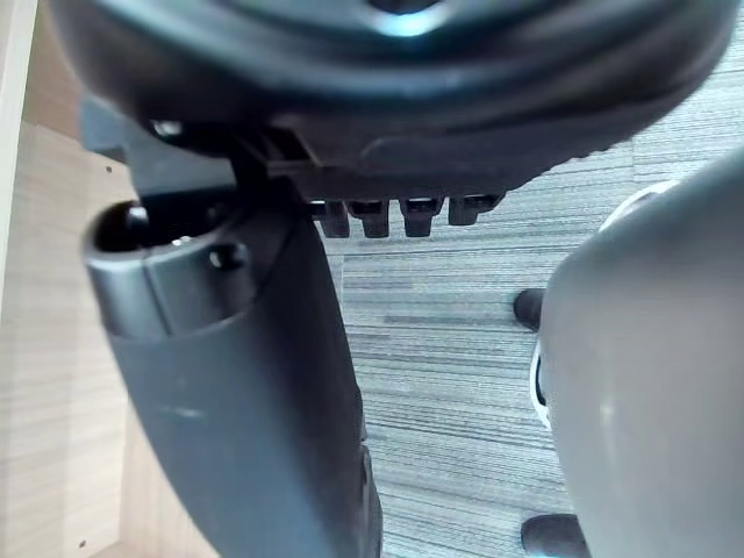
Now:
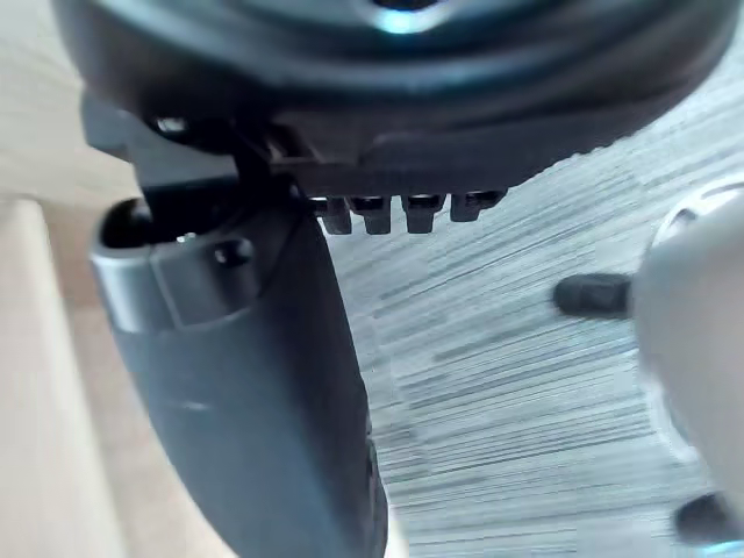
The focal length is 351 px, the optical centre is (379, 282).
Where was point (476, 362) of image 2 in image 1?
[419, 334]
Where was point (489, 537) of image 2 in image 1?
hidden
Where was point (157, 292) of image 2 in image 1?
on the gripper
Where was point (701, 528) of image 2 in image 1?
[542, 539]
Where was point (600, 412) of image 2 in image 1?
[506, 415]
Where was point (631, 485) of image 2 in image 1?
[505, 485]
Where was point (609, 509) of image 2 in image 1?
[478, 498]
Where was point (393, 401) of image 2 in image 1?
hidden
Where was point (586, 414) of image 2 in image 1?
[494, 413]
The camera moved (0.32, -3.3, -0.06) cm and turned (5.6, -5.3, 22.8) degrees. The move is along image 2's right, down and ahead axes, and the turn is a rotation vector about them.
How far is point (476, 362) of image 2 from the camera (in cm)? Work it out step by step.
Match in image 1: (419, 334)
Lens distortion: small
Corrected for the turn = (419, 334) rotated by (-5.6, 5.3, -22.8) degrees = (477, 343)
Disparity in y = 343 − 362 = -19 px
Pixels from centre = 343 − 282 = 61 px
Depth = (focal length × move down − pixels from centre × move ahead) ÷ disparity = (351 × (-3.3) − 61 × (-0.06)) ÷ (-19) = (-1158.3 − (-3.66)) ÷ (-19) = -1154.64 ÷ (-19) = 60.8 cm
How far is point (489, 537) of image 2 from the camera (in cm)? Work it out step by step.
Match in image 1: hidden, so can't triangulate
Depth by eye ≈ 59.9 cm
